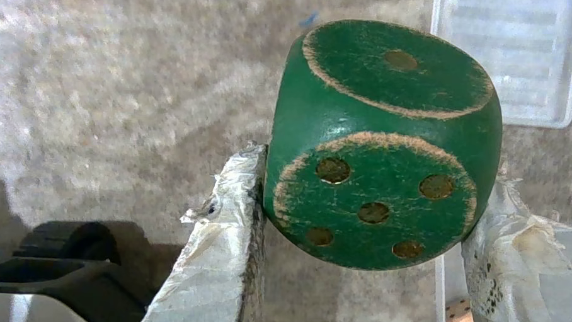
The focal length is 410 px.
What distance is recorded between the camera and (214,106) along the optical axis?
54.3cm

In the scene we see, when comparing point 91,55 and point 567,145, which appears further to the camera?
point 91,55

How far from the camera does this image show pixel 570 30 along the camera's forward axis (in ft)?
1.54

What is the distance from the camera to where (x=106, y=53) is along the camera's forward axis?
559mm

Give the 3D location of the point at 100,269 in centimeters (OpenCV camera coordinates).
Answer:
(-16.2, 9.6, 37.0)

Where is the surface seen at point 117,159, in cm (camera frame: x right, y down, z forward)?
(-22.2, -0.1, 56.6)

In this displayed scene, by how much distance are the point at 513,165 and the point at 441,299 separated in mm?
198

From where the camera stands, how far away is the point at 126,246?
1.876 feet

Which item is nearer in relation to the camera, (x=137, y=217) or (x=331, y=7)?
(x=331, y=7)

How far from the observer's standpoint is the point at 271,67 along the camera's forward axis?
52.9 cm

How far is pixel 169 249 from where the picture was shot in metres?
0.56

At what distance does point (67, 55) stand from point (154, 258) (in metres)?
0.29

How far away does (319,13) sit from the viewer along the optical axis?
1.694 ft

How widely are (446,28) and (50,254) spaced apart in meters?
0.52

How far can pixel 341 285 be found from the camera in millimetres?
533

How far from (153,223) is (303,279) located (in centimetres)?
21.6

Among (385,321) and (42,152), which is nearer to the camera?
(385,321)

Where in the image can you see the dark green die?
[382, 142]
